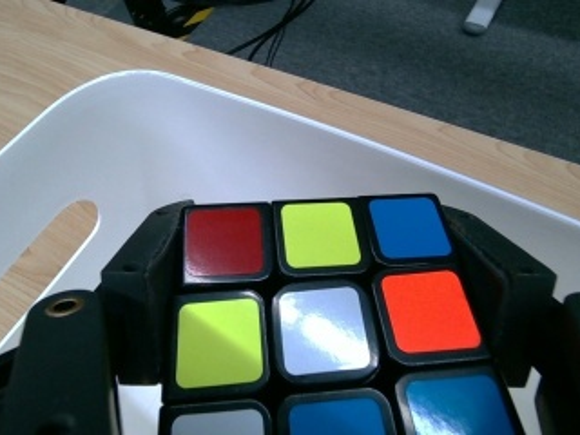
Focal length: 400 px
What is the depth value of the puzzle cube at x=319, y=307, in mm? The puzzle cube at x=319, y=307 sits about 79 millimetres away.
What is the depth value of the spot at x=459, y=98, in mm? The spot at x=459, y=98 sits about 1162 millimetres away.
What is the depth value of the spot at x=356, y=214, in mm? The spot at x=356, y=214 sits about 93 millimetres away.
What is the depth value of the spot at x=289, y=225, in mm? The spot at x=289, y=225 sits about 90 millimetres away.
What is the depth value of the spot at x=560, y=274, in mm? The spot at x=560, y=274 sits about 111 millimetres away.
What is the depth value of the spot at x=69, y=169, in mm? The spot at x=69, y=169 sits about 158 millimetres away.
